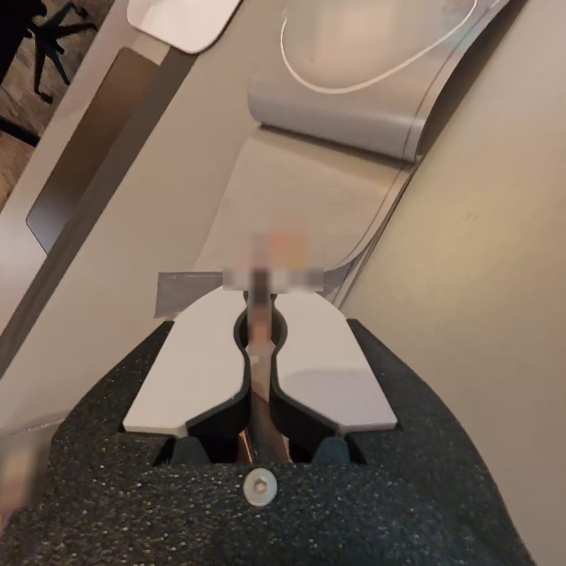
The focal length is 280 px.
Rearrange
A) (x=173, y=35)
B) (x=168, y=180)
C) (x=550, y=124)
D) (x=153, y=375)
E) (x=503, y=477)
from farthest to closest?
(x=173, y=35), (x=168, y=180), (x=550, y=124), (x=503, y=477), (x=153, y=375)

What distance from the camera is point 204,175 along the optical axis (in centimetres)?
25.7

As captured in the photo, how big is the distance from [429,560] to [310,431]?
3.0cm

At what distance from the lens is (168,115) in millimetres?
286

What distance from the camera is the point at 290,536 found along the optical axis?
4.2 centimetres

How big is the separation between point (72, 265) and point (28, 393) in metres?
0.159

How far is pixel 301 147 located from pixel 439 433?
19.9 centimetres

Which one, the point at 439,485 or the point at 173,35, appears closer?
the point at 439,485

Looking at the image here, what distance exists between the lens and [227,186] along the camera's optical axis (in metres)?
0.230

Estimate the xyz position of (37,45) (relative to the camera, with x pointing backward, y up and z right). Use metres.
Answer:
(-1.785, 1.550, -1.616)

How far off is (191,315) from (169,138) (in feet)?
0.842

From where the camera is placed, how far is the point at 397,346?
0.588ft

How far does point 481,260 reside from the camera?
17.2cm

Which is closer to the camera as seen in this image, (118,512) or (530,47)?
(118,512)

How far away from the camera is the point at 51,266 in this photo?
1.051 feet

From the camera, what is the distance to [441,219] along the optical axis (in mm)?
183

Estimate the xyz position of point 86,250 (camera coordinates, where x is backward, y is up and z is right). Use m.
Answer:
(-0.301, 0.036, -0.223)

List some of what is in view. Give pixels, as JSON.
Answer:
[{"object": "grey instruction booklet", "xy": [294, 193]}, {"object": "clear stand", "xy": [189, 8]}]
